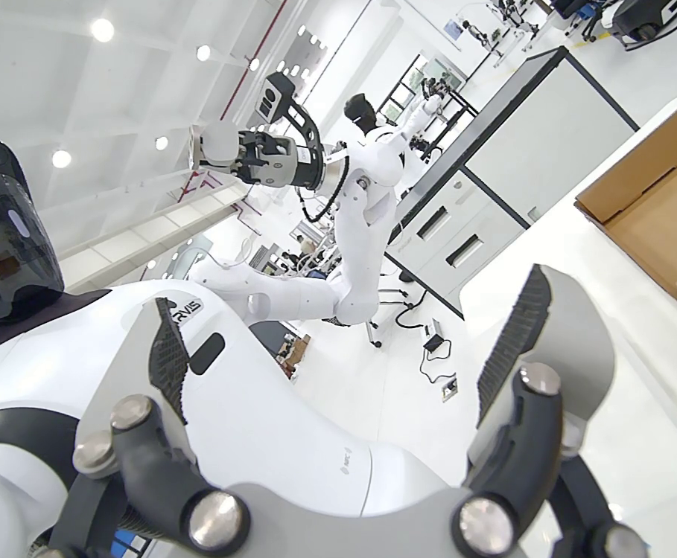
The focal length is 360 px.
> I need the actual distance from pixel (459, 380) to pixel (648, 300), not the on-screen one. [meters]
1.687 meters.
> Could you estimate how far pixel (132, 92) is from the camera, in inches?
164.7 inches.
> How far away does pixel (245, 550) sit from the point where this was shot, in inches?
2.2 inches.
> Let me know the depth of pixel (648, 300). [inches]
16.2 inches.
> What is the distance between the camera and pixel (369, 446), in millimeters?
525 millimeters.
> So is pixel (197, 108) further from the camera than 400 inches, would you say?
No.
